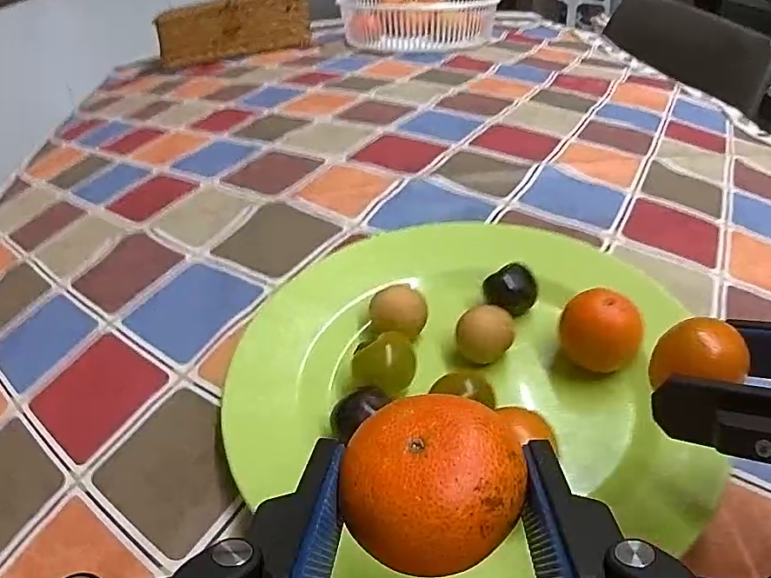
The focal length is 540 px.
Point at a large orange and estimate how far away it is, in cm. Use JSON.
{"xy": [430, 494], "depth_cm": 9.6}
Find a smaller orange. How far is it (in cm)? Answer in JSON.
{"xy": [696, 348], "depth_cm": 14.1}
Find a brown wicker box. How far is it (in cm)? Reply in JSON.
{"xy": [266, 19], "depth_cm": 72.9}
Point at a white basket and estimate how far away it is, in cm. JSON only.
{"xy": [387, 19], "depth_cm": 72.4}
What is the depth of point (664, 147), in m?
0.461
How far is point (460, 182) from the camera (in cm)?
38.9
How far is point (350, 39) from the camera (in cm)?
75.8
